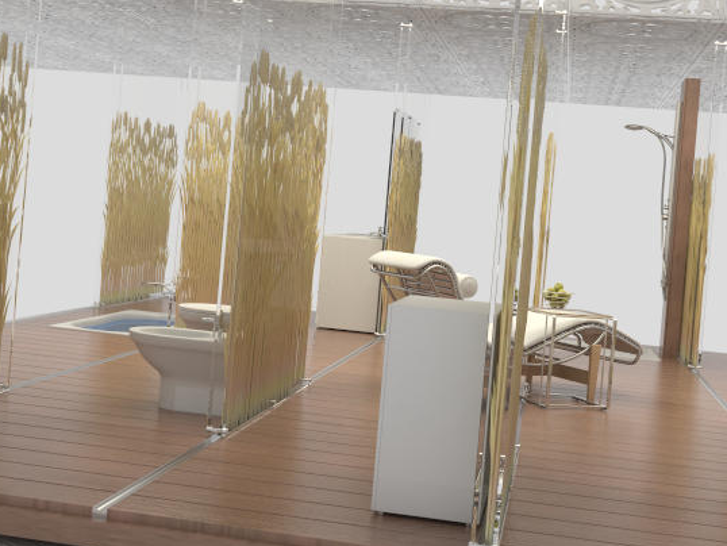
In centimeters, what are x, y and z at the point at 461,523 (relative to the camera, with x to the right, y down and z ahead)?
(33, 86, 418)

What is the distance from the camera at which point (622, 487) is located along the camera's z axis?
16.5ft

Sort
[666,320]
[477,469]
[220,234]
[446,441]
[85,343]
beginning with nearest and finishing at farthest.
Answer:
[477,469] → [446,441] → [85,343] → [220,234] → [666,320]

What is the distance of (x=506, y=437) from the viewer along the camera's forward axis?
376cm

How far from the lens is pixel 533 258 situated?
201 inches

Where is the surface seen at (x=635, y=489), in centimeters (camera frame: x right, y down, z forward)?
(111, 88, 499)

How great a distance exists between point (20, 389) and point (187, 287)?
8.79ft

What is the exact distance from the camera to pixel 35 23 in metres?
5.77

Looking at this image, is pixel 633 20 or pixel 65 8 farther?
pixel 65 8

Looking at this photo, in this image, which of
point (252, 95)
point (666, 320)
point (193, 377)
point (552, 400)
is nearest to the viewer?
point (252, 95)

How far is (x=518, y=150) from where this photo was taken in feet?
12.6

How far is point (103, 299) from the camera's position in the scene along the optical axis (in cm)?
1039

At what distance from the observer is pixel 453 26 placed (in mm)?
10948

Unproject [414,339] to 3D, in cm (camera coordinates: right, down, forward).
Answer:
(17, 23, 414)

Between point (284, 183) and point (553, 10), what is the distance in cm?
165

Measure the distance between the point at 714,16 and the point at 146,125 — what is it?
5.07 metres

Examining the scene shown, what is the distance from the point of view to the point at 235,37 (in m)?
9.19

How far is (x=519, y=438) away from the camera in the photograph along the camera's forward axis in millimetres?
5441

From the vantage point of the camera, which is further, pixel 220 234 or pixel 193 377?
pixel 220 234

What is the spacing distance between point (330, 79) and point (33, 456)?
9.86ft

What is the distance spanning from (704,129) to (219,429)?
5.92 m

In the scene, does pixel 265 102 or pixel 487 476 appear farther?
pixel 265 102

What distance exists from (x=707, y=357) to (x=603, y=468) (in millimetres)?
5700
